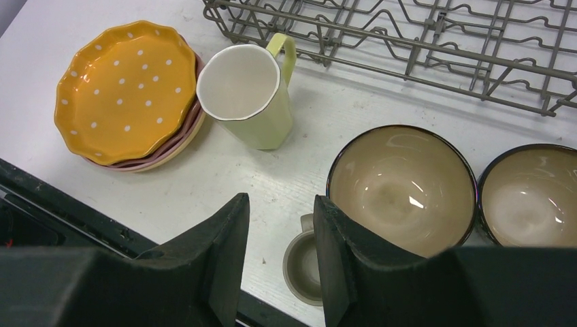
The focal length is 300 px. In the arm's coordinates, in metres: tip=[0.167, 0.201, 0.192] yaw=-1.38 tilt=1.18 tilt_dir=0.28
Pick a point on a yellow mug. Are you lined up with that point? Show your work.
Yellow mug: at (243, 81)
Where the gripper would land if it went straight down: (319, 229)
Gap right in the image ≈ -0.064 m
Gap up in the image ≈ 0.143 m
Image right, in the arm's axes = (cos(yaw), sin(yaw)) = (cos(-1.38), sin(-1.38)) = (0.190, -0.982)
Image up, in the arm's axes = (-sin(yaw), cos(yaw)) = (0.982, 0.190)
Move = gap right * image right + gap up * image up = -0.064 * (0.190, -0.982) + 0.143 * (0.982, 0.190) = (0.128, 0.090) m
Target = tip + move = (0.167, 0.201) + (0.128, 0.090) = (0.295, 0.291) m
Distance to move = sqrt(0.128^2 + 0.090^2) = 0.156 m
Lined up (within 0.02 m)? 0.156 >= 0.02, so no
